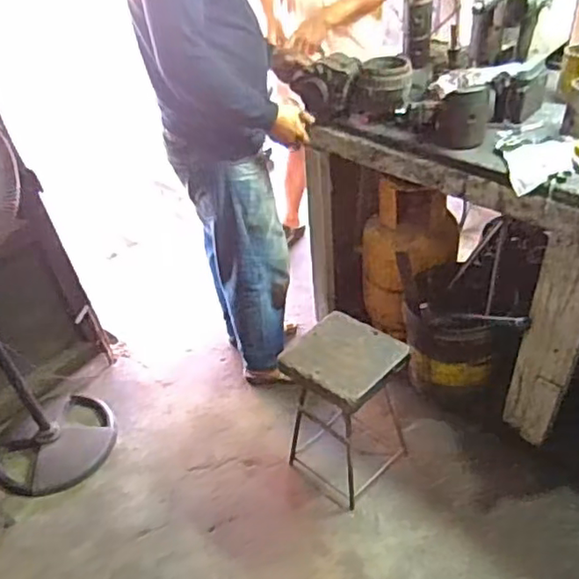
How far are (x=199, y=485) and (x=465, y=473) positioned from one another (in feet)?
2.791

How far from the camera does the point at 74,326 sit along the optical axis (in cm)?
219.6

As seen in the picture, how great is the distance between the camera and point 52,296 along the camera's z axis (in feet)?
6.825

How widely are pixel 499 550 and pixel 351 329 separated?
79.1cm

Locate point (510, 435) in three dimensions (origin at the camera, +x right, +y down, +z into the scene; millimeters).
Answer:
(709, 478, 1887)

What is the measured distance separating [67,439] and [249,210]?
1.021m

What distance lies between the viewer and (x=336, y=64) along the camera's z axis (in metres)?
1.730

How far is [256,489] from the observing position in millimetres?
1810

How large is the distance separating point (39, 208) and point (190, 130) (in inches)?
25.54

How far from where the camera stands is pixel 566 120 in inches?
61.64

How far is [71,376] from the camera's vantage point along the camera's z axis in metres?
2.242

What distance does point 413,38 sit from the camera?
75.83 inches

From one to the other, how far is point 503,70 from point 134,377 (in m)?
1.624

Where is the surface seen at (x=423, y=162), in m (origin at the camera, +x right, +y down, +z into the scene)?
(0.340, -0.307, 1.622)

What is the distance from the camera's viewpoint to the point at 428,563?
160.1 cm

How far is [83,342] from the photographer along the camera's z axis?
2252mm

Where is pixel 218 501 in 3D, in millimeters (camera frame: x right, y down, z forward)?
(-227, 673, 1801)

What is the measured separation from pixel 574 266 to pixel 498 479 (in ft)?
2.574
